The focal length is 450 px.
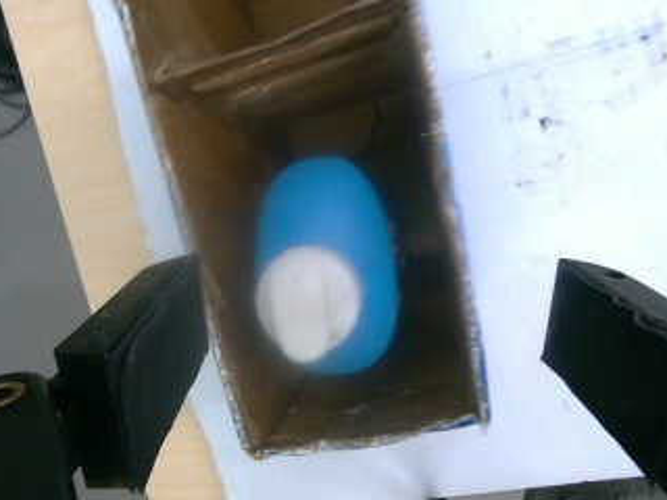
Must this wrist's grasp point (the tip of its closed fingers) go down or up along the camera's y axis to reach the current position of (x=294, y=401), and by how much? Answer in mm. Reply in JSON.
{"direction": "down", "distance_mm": 68}

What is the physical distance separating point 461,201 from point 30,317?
122.9 centimetres

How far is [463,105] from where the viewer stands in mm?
305

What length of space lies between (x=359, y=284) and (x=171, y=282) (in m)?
0.071

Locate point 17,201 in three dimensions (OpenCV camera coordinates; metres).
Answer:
(-0.791, -0.123, 1.119)

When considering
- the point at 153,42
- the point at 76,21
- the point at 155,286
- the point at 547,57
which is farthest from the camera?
the point at 76,21

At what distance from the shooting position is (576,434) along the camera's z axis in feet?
1.055

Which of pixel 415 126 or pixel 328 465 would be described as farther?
pixel 328 465

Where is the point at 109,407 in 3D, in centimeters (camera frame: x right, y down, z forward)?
(-3.2, 2.3, 6.5)

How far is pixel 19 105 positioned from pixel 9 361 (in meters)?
0.662

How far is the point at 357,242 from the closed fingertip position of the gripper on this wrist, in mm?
44

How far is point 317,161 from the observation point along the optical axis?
0.576ft

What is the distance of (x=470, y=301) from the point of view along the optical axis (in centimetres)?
15.4

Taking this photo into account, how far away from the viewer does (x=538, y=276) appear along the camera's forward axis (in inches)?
12.25

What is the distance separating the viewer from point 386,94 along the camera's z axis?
0.980 ft

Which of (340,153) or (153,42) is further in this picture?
(340,153)

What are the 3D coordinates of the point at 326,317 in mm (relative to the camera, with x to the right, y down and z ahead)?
(-2, 20, 136)

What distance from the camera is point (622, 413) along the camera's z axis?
0.077m

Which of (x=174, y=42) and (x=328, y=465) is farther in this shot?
(x=328, y=465)

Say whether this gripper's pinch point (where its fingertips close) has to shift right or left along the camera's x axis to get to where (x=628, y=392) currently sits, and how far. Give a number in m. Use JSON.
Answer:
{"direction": "right", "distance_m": 0.041}

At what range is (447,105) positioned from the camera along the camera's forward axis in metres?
0.306

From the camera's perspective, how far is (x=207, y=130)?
204 millimetres

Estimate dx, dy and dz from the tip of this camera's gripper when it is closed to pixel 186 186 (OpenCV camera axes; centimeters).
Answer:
(-6.6, -3.3, 6.4)

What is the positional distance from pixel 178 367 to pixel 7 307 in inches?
53.57

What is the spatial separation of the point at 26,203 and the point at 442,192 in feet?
4.125

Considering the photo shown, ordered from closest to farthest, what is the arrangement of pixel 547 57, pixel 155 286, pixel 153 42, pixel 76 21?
pixel 155 286 → pixel 153 42 → pixel 547 57 → pixel 76 21

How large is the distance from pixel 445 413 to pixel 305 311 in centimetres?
7.5
